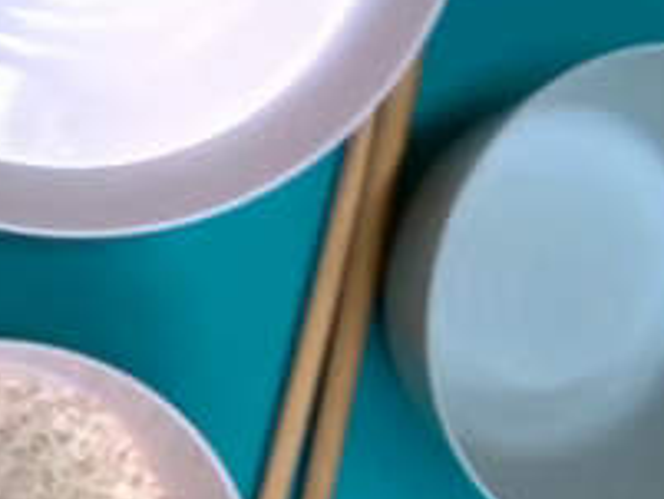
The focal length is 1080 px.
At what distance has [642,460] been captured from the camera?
0.30 meters

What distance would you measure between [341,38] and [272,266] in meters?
0.06

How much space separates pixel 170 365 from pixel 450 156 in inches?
3.34

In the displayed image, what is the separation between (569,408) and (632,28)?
0.341 ft

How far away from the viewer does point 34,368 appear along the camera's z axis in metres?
0.24

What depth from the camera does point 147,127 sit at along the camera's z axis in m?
0.25

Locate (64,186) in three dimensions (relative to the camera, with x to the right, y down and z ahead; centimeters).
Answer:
(-6.2, -1.5, 24.2)

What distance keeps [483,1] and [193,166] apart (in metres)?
0.09

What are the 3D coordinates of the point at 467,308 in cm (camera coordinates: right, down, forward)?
(3.4, 1.6, 29.3)

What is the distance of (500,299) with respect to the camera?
0.30m

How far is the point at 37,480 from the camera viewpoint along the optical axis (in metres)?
0.24

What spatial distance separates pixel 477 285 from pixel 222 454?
0.08 metres

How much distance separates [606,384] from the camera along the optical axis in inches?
12.35

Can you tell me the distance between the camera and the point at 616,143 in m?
0.30

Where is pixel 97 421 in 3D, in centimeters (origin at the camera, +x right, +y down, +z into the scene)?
(-5.6, 4.1, 24.8)

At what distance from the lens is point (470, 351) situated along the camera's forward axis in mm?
295

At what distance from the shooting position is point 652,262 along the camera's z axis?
314mm
